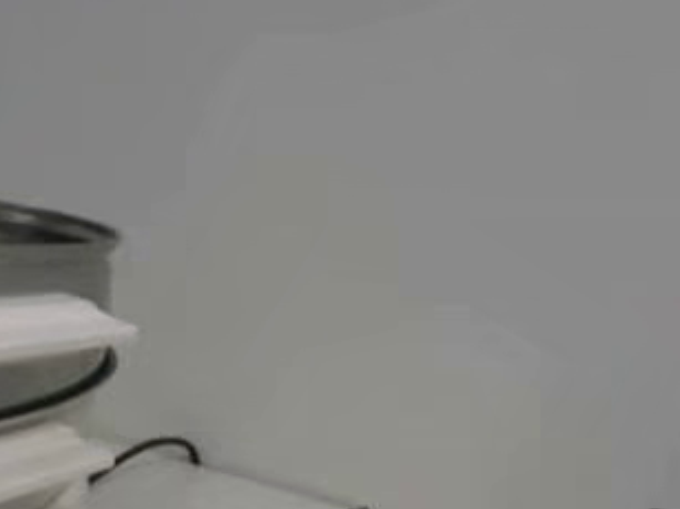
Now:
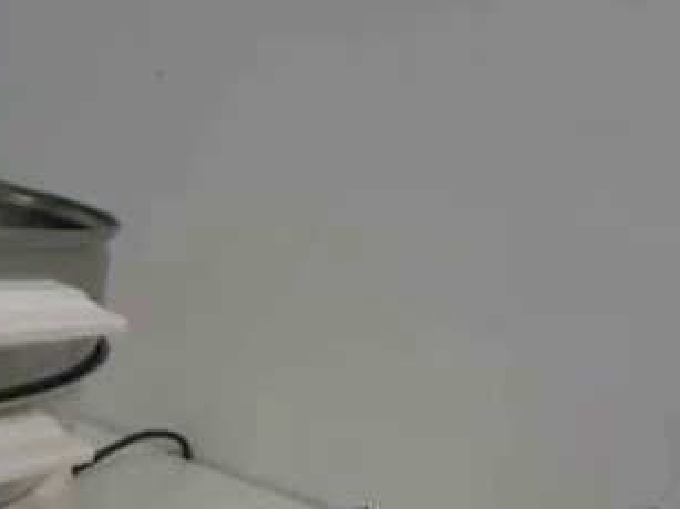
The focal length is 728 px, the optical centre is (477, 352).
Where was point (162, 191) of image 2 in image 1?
[156, 200]
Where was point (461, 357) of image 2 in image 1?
[463, 346]
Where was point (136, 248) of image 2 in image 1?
[137, 254]
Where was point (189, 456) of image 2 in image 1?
[198, 462]
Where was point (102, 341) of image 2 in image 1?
[110, 351]
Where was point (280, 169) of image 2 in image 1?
[271, 171]
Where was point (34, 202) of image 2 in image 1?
[33, 220]
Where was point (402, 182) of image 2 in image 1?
[393, 176]
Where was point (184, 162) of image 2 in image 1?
[176, 170]
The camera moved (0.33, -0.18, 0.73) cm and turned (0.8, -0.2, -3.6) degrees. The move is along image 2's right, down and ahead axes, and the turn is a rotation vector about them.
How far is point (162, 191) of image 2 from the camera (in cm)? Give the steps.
Same point in image 1: (156, 200)
Lens distortion: small
With the camera's turn undone = (156, 200) rotated by (-0.8, 0.2, 3.6) degrees = (170, 191)
Shift in x = 170 - 162 = 8 px, too small to triangulate
Estimated depth: about 63.4 cm
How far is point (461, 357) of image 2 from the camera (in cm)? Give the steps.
Same point in image 1: (463, 346)
Lens distortion: small
With the camera's turn undone = (463, 346) rotated by (-0.8, 0.2, 3.6) degrees = (466, 355)
Shift in x = 466 - 461 = 5 px, too small to triangulate
Estimated depth: about 56.0 cm
